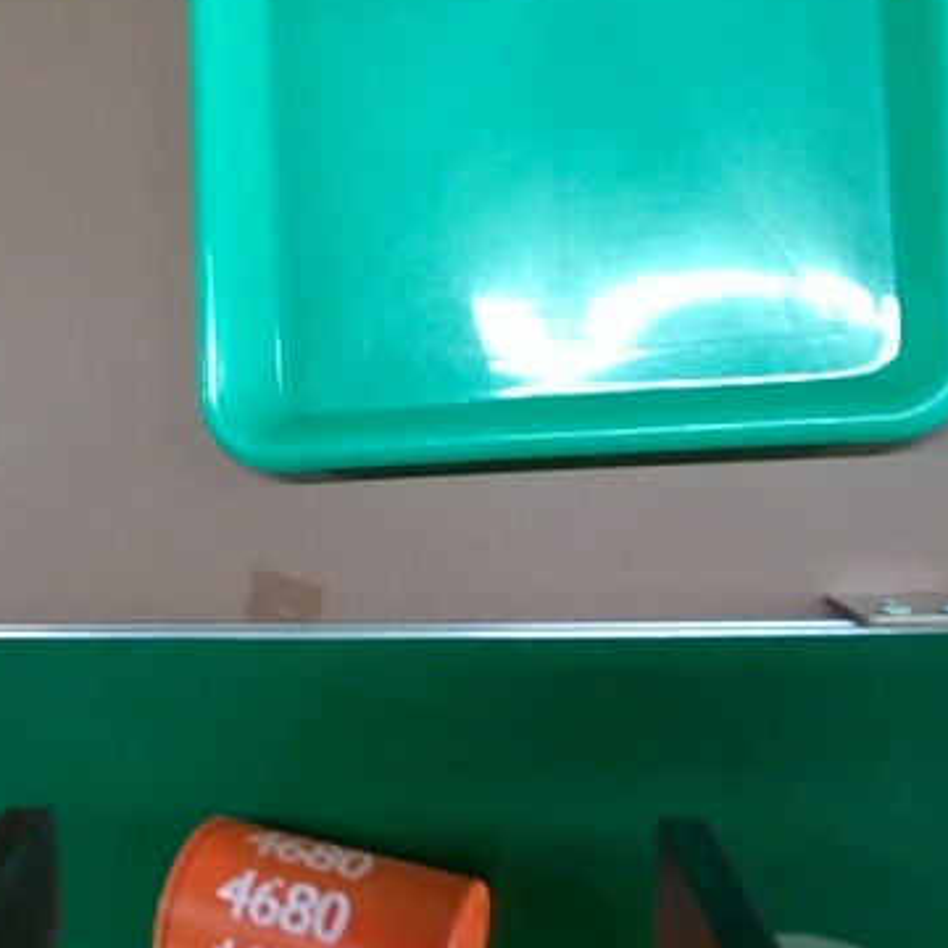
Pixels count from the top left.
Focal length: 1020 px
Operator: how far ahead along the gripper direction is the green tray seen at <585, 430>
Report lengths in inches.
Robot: 6.5 inches.
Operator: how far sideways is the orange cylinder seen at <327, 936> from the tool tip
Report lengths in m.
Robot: 0.015 metres to the left.
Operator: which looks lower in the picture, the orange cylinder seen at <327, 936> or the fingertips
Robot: The orange cylinder seen at <327, 936>.
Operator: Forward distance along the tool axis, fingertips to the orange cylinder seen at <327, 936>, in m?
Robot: 0.087 metres.
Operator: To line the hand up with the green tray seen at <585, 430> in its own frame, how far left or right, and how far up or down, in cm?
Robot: 6.0 centimetres to the right, 5.4 centimetres up.
